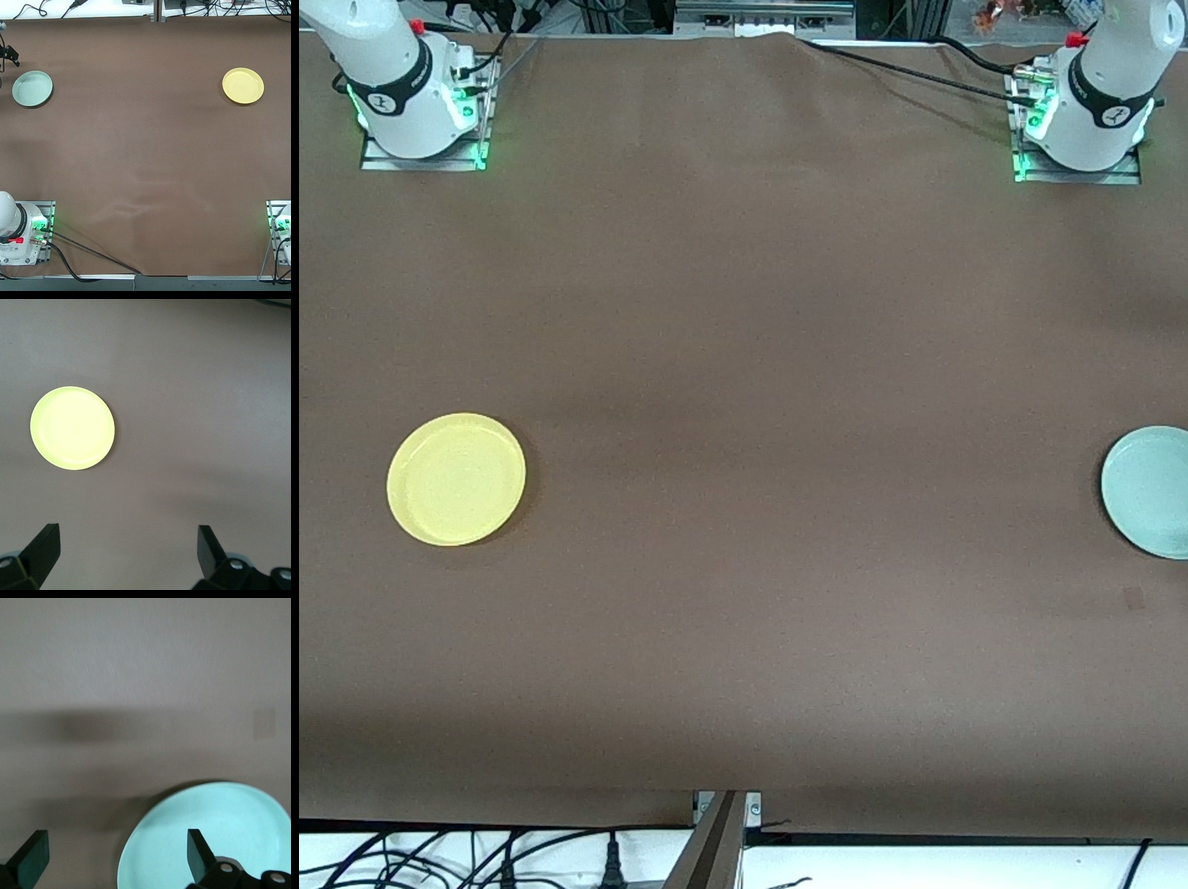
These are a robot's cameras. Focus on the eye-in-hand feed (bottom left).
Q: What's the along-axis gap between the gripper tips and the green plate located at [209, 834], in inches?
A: 3.0
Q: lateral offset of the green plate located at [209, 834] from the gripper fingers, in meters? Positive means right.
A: 0.090
